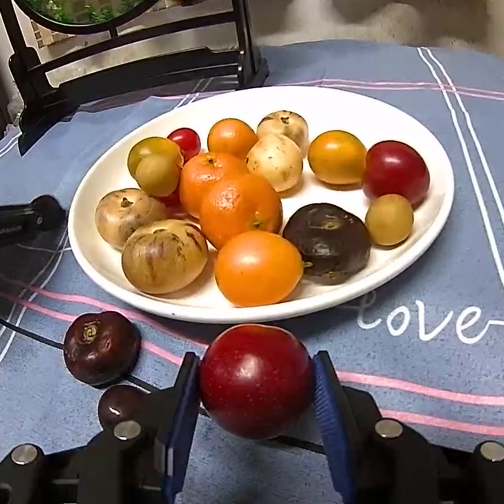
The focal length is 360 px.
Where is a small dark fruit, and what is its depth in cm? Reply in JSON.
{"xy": [120, 405], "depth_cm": 13.0}
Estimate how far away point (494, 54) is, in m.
0.701
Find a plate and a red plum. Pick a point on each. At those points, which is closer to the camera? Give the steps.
Plate: at (404, 127), depth ≈ 23.8 cm
Red plum: at (256, 379), depth ≈ 10.0 cm
Comparison: 10.0 < 23.8
Answer: red plum
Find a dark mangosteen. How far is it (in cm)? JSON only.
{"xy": [328, 241], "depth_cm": 16.7}
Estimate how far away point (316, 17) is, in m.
0.813
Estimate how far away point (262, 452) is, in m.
0.134
